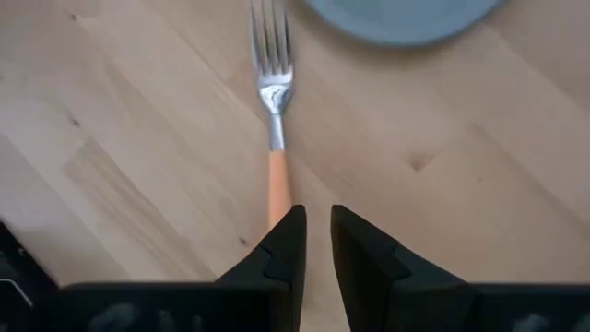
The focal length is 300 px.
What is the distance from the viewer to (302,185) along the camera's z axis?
19.2 cm

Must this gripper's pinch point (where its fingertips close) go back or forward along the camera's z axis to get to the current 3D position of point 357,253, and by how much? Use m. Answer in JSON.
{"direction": "back", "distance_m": 0.032}

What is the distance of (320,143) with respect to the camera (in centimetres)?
19.1

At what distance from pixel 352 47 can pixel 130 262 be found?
0.206 m

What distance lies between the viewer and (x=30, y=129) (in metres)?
0.213

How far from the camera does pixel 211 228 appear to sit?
0.649 ft

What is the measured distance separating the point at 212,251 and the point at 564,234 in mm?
218

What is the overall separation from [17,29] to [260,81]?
186 millimetres

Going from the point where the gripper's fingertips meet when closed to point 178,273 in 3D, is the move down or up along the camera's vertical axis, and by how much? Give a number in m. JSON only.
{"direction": "down", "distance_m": 0.053}

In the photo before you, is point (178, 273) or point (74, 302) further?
point (178, 273)

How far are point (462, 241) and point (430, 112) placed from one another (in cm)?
8.1

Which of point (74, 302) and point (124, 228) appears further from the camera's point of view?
point (124, 228)

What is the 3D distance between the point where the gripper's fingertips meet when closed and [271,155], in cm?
8.8

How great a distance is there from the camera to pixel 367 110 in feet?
0.617

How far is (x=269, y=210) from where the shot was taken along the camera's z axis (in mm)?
188

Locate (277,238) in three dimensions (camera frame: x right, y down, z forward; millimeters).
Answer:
(-4, 18, 74)

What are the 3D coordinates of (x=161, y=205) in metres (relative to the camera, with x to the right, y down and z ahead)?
(-0.090, 0.026, 0.201)

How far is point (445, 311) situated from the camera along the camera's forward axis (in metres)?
0.042

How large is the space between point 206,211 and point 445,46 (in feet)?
0.605

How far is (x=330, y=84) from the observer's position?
190 millimetres

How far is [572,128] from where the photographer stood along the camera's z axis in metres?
0.177

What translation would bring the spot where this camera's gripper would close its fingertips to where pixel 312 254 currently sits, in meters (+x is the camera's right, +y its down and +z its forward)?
(0.001, 0.038, 0.082)

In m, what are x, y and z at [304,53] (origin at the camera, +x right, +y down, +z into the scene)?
(0.006, -0.073, 0.192)

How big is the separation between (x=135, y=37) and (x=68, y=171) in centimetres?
10.5

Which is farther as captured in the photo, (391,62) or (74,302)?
(391,62)
